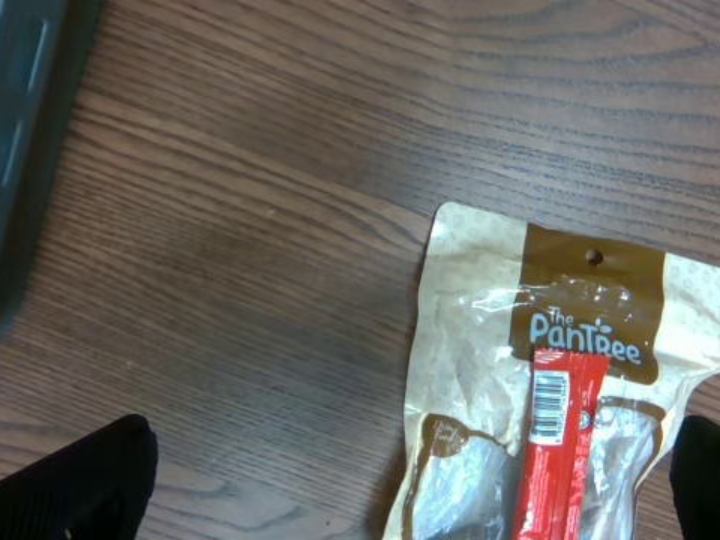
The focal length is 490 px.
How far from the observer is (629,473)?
222 millimetres

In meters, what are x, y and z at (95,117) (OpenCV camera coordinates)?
(-0.122, -0.070, 0.236)

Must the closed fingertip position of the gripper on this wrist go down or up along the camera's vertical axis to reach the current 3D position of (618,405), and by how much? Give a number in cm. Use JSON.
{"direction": "down", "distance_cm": 2.8}

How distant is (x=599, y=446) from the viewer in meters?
0.215

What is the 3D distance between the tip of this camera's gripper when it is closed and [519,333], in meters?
0.133

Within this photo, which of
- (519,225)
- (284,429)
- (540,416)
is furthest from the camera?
(284,429)

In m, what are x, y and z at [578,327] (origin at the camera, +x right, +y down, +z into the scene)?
(0.098, 0.026, 0.211)

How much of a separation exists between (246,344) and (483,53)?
0.178 m

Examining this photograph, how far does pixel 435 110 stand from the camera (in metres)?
0.225

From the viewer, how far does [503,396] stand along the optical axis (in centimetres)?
21.5

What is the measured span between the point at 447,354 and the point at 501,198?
0.078m

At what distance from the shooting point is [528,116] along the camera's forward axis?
222 mm

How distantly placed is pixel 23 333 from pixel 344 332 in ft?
0.515

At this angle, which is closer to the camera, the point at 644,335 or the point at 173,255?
the point at 644,335

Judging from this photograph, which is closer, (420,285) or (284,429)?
(420,285)

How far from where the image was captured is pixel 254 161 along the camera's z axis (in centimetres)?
23.4

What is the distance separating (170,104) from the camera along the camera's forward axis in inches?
9.18

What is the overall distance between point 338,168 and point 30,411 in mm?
196

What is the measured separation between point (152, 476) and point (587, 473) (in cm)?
19.0

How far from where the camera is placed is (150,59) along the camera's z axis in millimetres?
231

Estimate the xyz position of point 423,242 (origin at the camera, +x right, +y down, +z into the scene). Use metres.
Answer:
(0.031, -0.013, 0.232)

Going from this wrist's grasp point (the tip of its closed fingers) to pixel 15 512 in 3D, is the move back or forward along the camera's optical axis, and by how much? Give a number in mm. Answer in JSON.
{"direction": "back", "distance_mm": 28}

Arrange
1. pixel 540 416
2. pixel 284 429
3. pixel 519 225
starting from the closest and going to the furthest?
pixel 540 416
pixel 519 225
pixel 284 429

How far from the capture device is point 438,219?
0.752 feet

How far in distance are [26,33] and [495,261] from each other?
19.8 cm

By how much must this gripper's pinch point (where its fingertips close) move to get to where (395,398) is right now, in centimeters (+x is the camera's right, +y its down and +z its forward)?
(1.0, 3.0, 14.9)

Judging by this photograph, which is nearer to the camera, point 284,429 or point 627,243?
point 627,243
